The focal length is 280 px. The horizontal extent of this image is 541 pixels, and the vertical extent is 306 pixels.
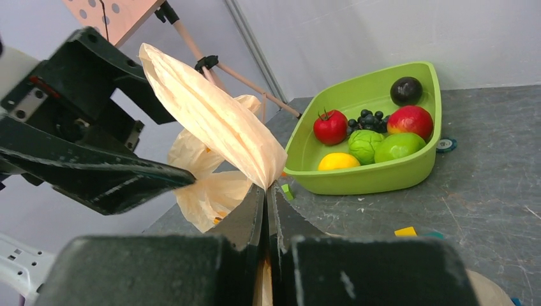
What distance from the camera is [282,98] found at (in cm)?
104.4

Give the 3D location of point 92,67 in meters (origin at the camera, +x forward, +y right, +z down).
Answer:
(0.226, -0.146, -0.072)

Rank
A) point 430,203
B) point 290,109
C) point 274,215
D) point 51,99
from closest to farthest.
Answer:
point 274,215, point 51,99, point 430,203, point 290,109

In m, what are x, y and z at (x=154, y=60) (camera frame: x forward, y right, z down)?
(0.177, -0.074, -0.061)

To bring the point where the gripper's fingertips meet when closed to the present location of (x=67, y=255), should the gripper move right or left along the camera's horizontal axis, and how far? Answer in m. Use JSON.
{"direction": "left", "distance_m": 0.023}

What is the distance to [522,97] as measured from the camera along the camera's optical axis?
0.482 m

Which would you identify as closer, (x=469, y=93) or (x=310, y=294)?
(x=310, y=294)

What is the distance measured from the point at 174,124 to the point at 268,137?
2.423 feet

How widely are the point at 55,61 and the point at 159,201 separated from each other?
0.670 meters

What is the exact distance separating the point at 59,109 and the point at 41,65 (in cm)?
3.3

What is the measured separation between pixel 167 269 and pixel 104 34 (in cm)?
75.2

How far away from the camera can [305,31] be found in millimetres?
782

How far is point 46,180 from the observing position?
0.180 metres

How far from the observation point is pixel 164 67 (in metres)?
0.173

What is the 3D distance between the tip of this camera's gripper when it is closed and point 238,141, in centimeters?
2.9

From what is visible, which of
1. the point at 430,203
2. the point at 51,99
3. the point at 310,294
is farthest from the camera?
the point at 430,203

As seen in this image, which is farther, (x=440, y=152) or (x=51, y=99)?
(x=440, y=152)

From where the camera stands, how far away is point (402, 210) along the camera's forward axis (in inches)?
16.31

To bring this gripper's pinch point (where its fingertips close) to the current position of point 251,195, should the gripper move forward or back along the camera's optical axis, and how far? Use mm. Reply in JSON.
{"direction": "back", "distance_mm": 35}

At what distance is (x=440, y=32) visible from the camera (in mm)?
549

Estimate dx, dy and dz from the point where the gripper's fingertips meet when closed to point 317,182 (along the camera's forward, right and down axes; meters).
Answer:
(0.327, 0.084, 0.031)

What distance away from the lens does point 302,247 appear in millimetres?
33

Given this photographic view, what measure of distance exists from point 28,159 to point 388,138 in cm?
43.9

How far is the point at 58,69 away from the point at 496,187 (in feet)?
1.671

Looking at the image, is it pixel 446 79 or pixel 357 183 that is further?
pixel 446 79

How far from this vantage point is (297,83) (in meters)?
0.947

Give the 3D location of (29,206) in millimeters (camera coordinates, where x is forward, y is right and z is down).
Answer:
(645, -567, 123)
